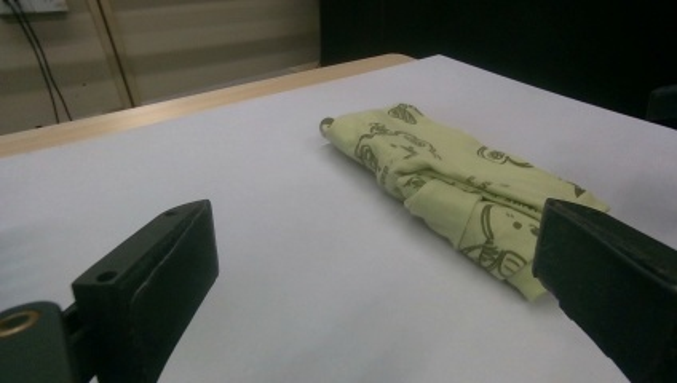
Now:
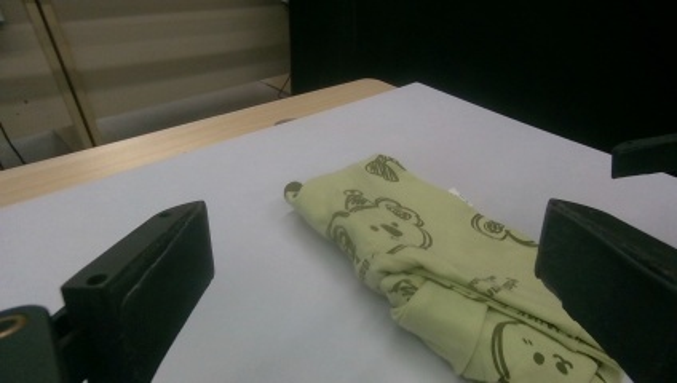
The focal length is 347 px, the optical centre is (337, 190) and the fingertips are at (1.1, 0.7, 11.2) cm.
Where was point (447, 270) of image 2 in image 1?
[450, 170]
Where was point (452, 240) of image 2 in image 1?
[459, 161]
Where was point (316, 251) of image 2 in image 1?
[346, 171]
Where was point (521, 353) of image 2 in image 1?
[503, 222]
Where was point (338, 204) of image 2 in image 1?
[364, 131]
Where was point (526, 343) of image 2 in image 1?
[508, 216]
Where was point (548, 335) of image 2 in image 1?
[528, 215]
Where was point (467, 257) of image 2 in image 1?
[469, 170]
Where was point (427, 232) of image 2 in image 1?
[437, 154]
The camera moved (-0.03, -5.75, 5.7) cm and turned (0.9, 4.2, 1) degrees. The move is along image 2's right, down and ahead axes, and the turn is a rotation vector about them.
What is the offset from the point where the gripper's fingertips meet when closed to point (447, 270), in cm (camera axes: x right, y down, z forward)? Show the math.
Match in image 1: (450, 170)
Lens distortion: small
With the camera's turn undone = (450, 170) rotated by (-0.9, -4.2, -1) degrees = (422, 174)
Parallax in y = 174 - 270 = -96 px
Pixels from centre = 174 - 190 = -16 px
Depth = (focal length × move down - pixels from centre × move ahead) / parallax = (347 × (-5.75) - (-16) × 5.7) / (-96) = (-1995.25 - (-91.2)) / (-96) = -1904.05 / (-96) = 19.8 cm
Right of the camera = (x - centre x) × depth / focal length = (447 - 337) × 19.8 / 347 = 6.3 cm
Down from the camera = (y - centre y) × depth / focal length = (270 - 190) × 19.8 / 347 = 4.6 cm
From the fingertips = (right, down, depth) - fingertips = (6.3, 4.6, 19.8) - (1.1, 0.7, 11.2) = (5.2, 3.9, 8.6) cm
Between the fingers? no
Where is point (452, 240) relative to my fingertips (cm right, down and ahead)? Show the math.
Match in image 1: (459, 161)
Lens distortion: small
With the camera's turn undone = (459, 161) rotated by (-0.9, -4.2, -1) degrees = (431, 165)
Parallax in y = 165 - 240 = -75 px
Pixels from centre = 165 - 190 = -25 px
Depth = (focal length × move down - pixels from centre × move ahead) / parallax = (347 × (-5.75) - (-25) × 5.7) / (-75) = (-1995.25 - (-142.5)) / (-75) = -1852.75 / (-75) = 24.7 cm
Right of the camera = (x - centre x) × depth / focal length = (452 - 337) × 24.7 / 347 = 8.2 cm
Down from the camera = (y - centre y) × depth / focal length = (240 - 190) × 24.7 / 347 = 3.6 cm
From the fingertips = (right, down, depth) - fingertips = (8.2, 3.6, 24.7) - (1.1, 0.7, 11.2) = (7.1, 2.9, 13.5) cm
Between the fingers? no
